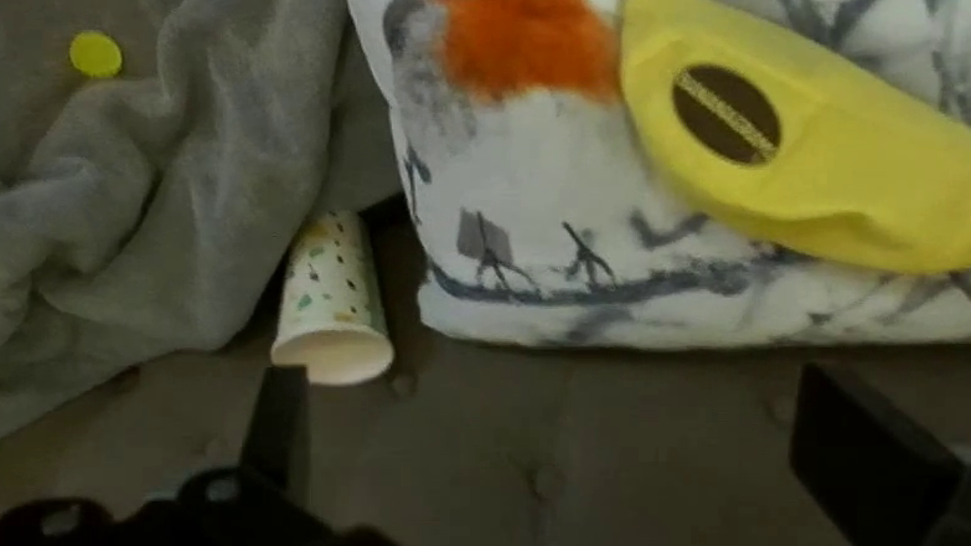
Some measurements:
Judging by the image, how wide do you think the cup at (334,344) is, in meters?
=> 0.070 meters
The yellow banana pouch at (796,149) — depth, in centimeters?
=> 35.9 centimeters
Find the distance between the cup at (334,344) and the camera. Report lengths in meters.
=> 0.674 meters
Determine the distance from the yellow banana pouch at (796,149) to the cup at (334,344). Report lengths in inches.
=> 15.2 inches
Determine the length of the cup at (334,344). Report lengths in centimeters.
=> 12.0 centimeters
